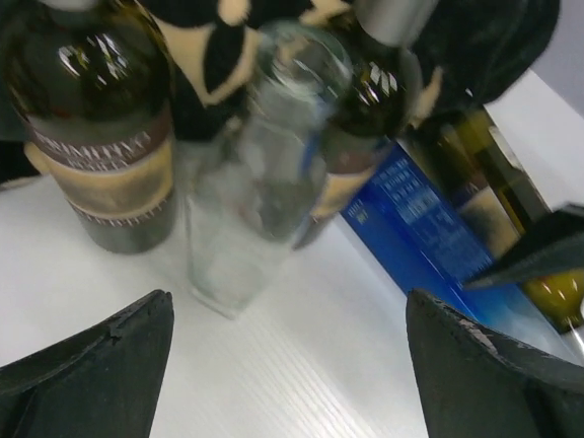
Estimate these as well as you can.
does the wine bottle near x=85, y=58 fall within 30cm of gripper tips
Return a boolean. true
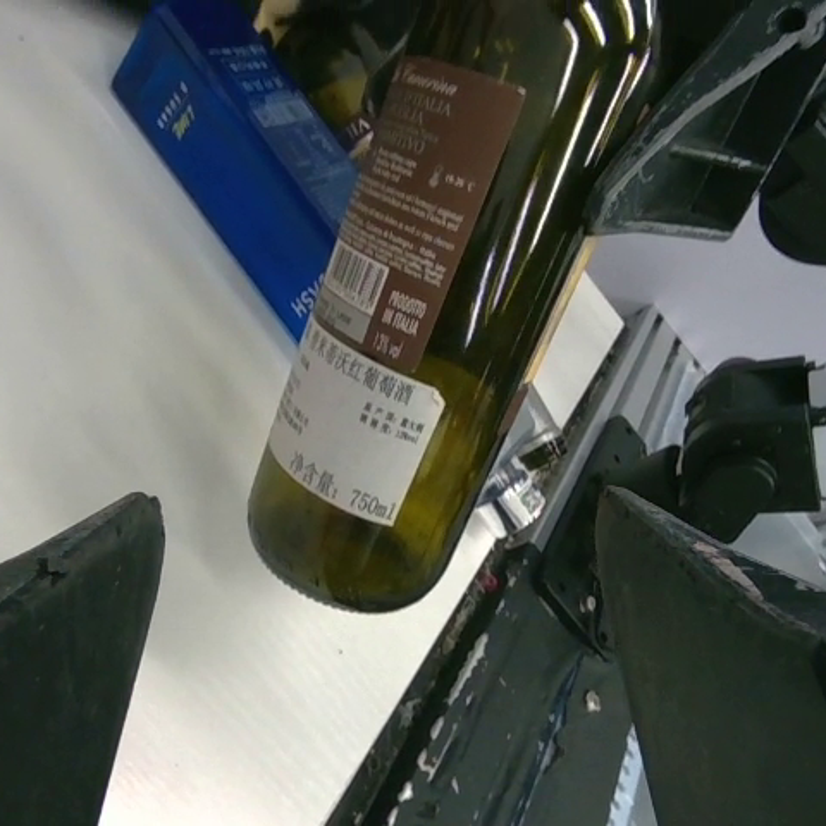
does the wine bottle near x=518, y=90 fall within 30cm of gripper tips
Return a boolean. true
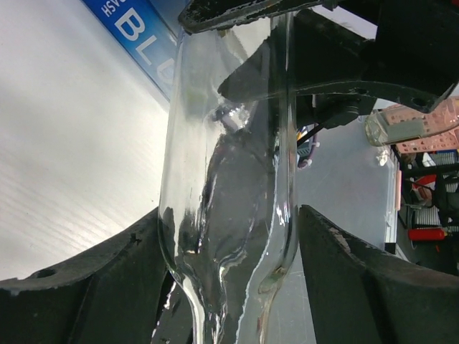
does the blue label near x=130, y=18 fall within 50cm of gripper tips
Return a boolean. true
